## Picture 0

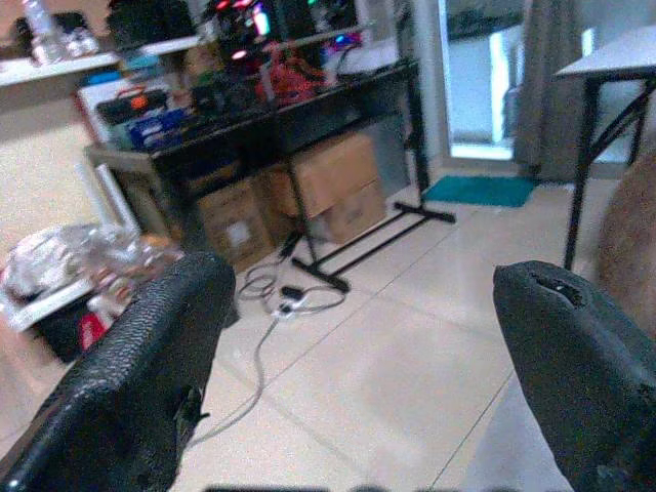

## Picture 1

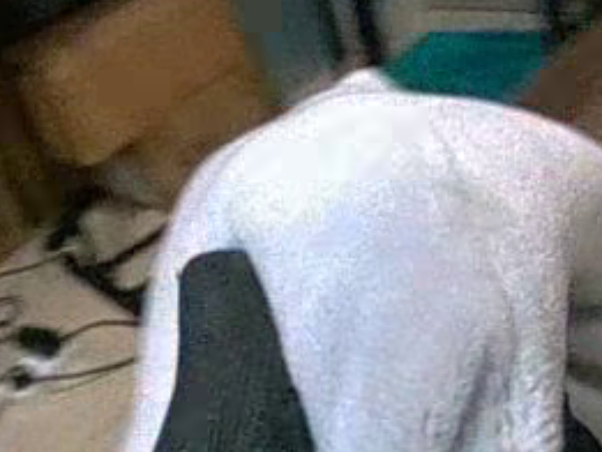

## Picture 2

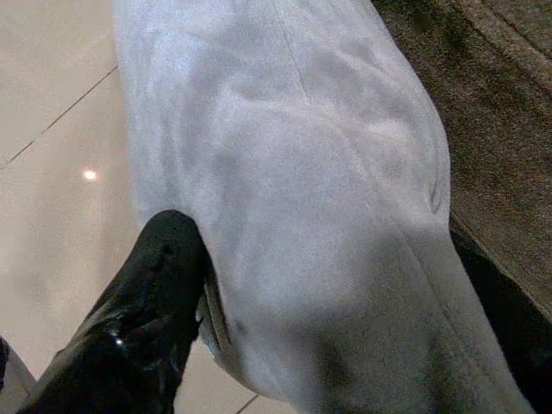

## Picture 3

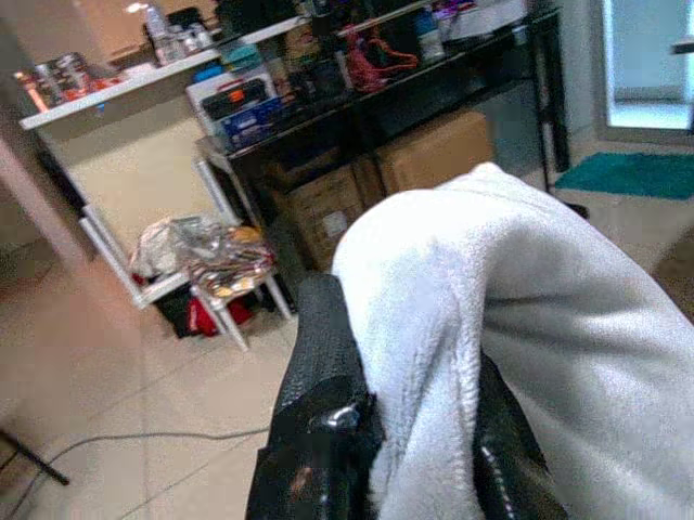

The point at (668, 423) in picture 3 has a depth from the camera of 8.9 cm.
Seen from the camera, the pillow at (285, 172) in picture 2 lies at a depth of 7.0 cm.
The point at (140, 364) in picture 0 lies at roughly 6.2 cm from the camera.
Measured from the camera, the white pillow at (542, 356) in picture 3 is 9.6 cm away.
